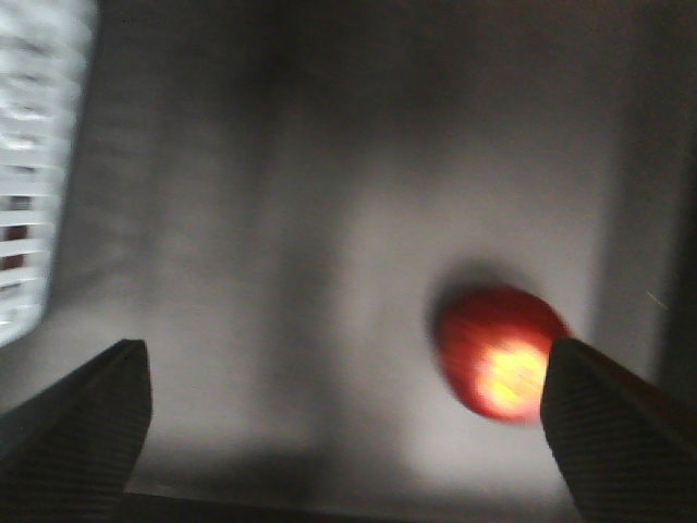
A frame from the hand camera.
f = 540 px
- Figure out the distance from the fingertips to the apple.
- Around 17.5 cm, I'd say.
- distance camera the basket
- Maybe 28.4 cm.
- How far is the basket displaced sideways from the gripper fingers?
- 16.2 cm to the left, approximately.
